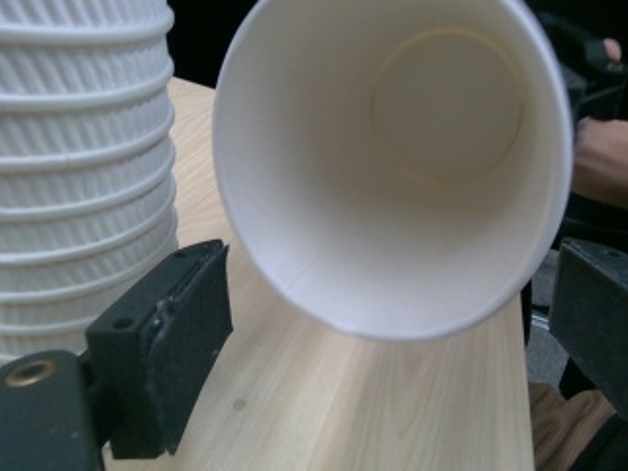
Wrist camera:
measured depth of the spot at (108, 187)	12.8 centimetres
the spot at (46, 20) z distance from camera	9.9 centimetres
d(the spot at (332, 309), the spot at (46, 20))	9.2 centimetres
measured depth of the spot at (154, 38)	12.3 centimetres
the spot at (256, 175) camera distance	11.3 centimetres
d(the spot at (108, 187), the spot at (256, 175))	4.7 centimetres
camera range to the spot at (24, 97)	10.4 centimetres
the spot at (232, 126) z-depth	10.4 centimetres
